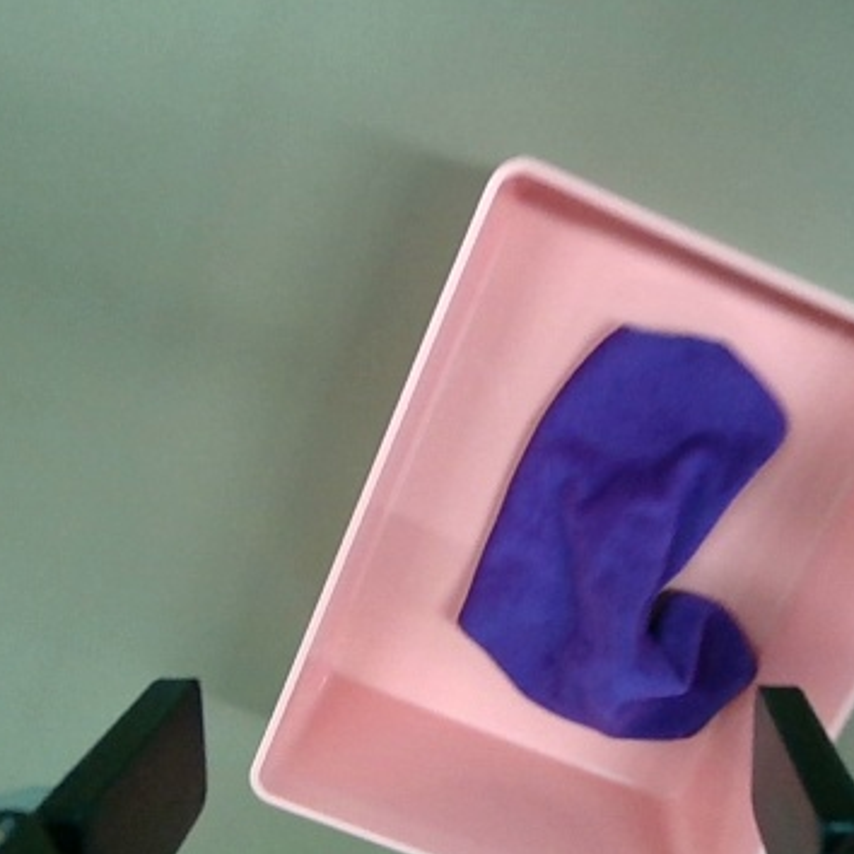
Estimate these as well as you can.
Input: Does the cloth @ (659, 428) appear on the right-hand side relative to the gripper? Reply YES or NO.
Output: YES
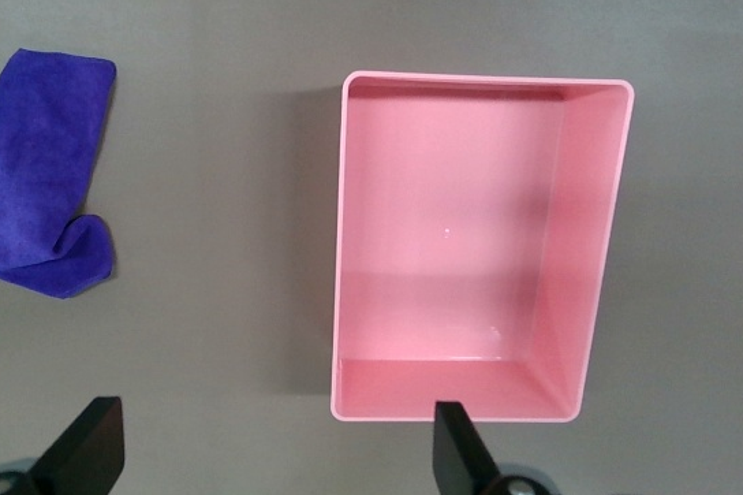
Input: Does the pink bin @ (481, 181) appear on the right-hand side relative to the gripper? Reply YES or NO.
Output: YES
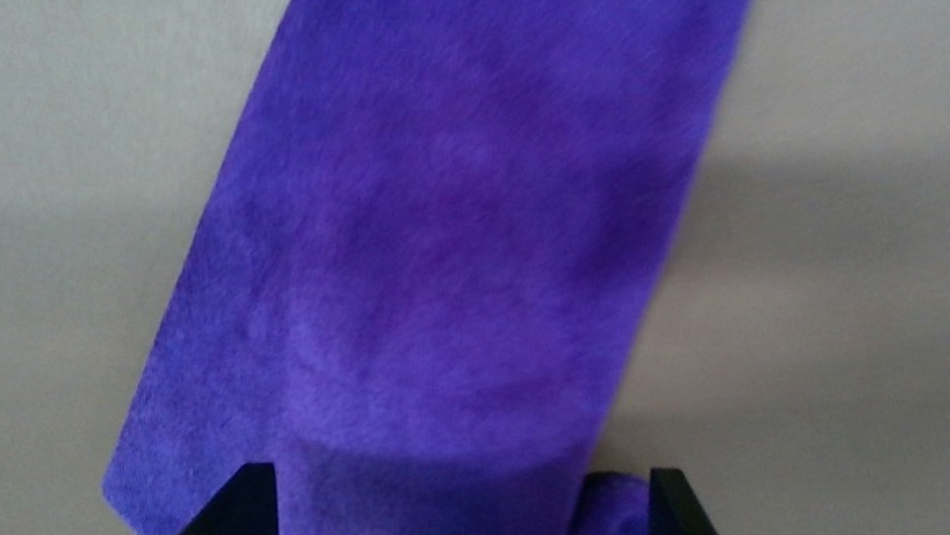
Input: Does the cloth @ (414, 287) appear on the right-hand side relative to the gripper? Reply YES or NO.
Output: NO
